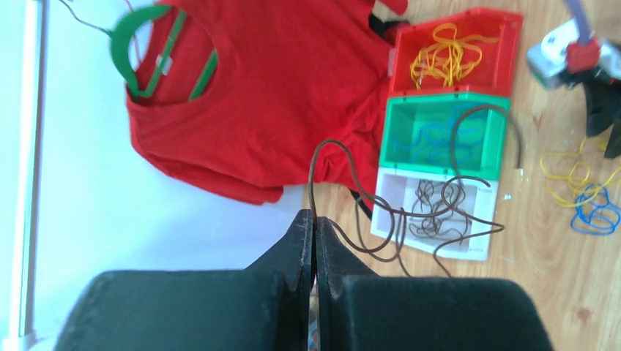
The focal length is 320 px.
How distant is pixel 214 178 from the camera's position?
634 millimetres

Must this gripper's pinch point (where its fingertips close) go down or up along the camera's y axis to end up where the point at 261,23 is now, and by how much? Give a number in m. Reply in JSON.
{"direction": "up", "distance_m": 0.245}

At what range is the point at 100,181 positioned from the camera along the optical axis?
0.540 metres

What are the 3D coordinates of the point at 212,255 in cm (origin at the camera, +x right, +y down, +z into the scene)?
(-22.8, 16.9, 69.1)

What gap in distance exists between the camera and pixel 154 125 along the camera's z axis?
0.504m

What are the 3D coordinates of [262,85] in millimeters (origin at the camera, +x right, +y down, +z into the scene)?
(-92, -159, 541)

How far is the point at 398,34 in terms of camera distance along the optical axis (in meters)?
0.544

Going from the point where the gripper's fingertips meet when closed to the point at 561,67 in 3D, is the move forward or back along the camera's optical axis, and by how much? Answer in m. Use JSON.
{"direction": "forward", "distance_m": 0.115}

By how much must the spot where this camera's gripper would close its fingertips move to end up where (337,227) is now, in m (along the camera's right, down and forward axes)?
(0.049, 0.087, 0.544)

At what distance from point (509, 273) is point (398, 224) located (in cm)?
18.4

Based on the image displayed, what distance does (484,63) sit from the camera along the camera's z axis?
50.7cm

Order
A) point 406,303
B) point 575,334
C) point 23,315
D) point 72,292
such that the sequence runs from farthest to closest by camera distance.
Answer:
point 72,292 > point 575,334 > point 23,315 > point 406,303

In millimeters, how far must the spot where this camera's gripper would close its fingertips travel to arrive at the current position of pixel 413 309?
118

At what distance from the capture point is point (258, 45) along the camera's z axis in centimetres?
48.3

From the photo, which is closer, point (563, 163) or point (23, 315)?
point (23, 315)

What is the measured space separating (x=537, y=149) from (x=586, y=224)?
116mm

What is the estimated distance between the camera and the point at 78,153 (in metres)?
0.515

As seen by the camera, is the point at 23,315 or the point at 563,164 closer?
the point at 23,315

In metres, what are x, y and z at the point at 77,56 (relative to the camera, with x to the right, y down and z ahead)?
(-0.379, -0.195, 0.497)

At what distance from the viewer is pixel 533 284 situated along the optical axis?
44.6cm

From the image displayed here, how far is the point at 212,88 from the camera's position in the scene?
50.3 centimetres

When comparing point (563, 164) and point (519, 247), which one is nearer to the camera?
point (563, 164)

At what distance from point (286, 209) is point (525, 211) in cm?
52.0

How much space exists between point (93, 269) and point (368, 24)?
0.634 metres

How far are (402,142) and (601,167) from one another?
278 millimetres

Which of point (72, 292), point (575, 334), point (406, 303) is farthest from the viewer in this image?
point (72, 292)

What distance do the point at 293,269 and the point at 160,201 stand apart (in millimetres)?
605
